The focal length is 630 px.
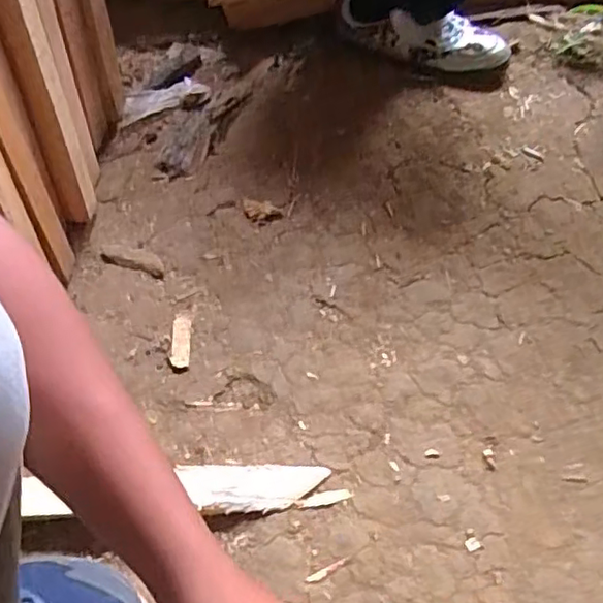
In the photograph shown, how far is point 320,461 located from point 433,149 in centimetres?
44.9

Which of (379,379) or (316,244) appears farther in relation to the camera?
(316,244)

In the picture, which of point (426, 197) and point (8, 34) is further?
point (426, 197)

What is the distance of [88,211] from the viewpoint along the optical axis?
0.74m

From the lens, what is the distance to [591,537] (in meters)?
0.60

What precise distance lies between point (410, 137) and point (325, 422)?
0.42m

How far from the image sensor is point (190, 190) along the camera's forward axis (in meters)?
0.80

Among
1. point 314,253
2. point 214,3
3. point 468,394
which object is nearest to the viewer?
point 468,394

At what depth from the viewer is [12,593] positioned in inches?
13.97

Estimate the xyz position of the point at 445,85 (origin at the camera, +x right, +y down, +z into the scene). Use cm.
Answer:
(20.8, -31.3, 90.5)

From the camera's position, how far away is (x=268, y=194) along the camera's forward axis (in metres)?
0.79

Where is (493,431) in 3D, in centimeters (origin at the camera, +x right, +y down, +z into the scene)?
(19.1, 12.9, 64.5)

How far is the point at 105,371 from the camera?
1.045 feet

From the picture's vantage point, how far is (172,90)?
0.90m

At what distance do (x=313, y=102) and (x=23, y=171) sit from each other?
1.373ft

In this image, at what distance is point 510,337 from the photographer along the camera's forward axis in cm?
70.2

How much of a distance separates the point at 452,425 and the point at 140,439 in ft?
1.34

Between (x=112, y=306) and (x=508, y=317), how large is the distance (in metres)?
0.45

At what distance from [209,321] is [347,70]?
1.479 feet

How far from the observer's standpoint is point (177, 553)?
305 mm

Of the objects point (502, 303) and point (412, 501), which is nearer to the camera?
point (412, 501)

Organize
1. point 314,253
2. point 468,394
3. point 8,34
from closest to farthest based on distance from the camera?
point 8,34 → point 468,394 → point 314,253

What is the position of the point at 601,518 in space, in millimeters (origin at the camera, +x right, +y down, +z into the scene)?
(278, 201, 608)
